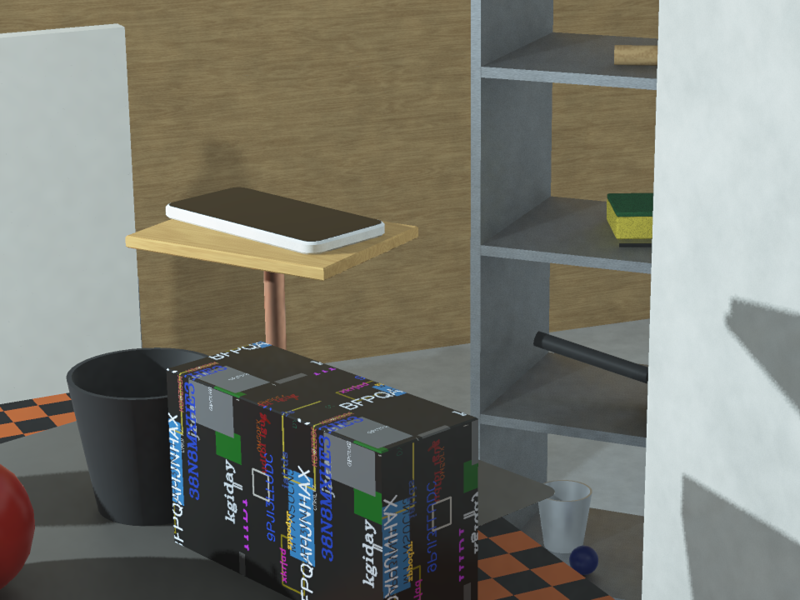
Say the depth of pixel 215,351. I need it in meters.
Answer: About 4.17 meters
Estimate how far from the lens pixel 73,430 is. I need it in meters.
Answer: About 1.27 meters
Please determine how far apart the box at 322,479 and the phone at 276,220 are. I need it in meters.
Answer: About 0.29 meters
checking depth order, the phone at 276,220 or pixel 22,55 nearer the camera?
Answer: The phone at 276,220
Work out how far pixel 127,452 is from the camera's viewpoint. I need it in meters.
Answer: About 1.10 meters
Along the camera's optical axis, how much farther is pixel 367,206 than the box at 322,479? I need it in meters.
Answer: About 3.21 meters
